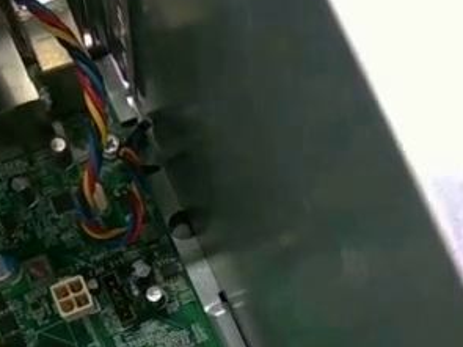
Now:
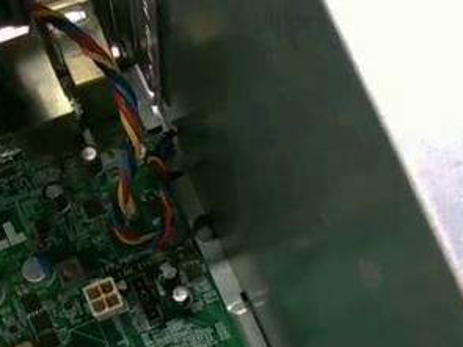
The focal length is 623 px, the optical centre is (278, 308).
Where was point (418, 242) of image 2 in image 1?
[409, 222]
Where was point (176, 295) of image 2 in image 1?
[150, 295]
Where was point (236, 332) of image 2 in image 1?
[214, 334]
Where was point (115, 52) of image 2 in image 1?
[87, 40]
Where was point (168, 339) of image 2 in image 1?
[142, 342]
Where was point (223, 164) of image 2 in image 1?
[198, 153]
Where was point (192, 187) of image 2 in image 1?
[168, 182]
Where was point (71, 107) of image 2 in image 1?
[39, 95]
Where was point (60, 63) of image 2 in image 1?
[27, 50]
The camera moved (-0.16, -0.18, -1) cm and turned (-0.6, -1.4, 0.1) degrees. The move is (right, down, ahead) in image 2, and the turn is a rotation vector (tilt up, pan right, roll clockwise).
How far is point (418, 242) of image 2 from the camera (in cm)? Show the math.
Match in image 1: (409, 222)
Lens distortion: small
With the camera's turn undone = (409, 222) rotated by (0.6, 1.4, -0.1) degrees = (425, 215)
Disparity in y = 215 - 242 = -27 px
Pixels from centre = 215 - 308 = -93 px
Depth = (focal length * move down - pixels from centre * move ahead) / disparity = (623 * (-0.18) - (-93) * (-1)) / (-27) = (-112.14 - 93) / (-27) = -205.14 / (-27) = 7.6 cm
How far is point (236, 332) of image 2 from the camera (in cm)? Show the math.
Match in image 1: (214, 334)
Lens distortion: small
With the camera's turn undone = (214, 334) rotated by (0.6, 1.4, -0.1) degrees = (229, 328)
Disparity in x = 229 - 236 = -7 px, too small to triangulate
Depth: about 20.7 cm
